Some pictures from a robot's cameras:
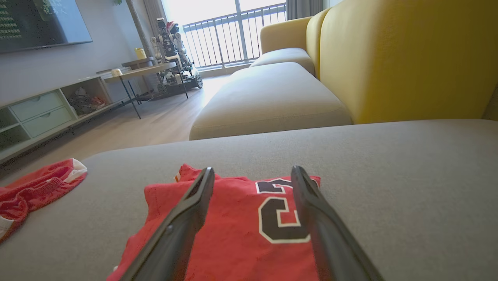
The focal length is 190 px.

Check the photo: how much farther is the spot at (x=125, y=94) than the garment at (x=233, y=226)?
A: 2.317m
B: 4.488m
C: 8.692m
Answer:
A
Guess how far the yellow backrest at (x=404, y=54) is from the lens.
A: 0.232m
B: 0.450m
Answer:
B
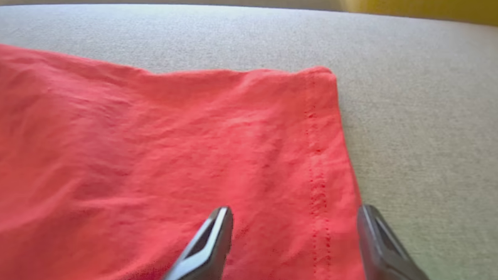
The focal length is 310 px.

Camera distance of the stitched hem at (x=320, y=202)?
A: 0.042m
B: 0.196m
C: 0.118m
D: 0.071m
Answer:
C
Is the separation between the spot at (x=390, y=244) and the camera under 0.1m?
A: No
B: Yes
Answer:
B
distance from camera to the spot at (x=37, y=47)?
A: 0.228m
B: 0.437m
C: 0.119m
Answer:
A
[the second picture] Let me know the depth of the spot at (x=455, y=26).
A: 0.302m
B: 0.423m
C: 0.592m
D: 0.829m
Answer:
A
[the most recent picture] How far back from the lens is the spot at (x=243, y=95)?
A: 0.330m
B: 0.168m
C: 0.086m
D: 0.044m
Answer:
B
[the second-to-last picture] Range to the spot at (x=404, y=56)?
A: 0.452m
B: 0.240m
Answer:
A
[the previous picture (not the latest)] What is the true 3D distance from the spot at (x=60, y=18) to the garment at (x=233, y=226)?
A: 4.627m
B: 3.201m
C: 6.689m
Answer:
B
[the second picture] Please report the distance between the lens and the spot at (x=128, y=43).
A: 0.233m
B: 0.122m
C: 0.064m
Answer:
A
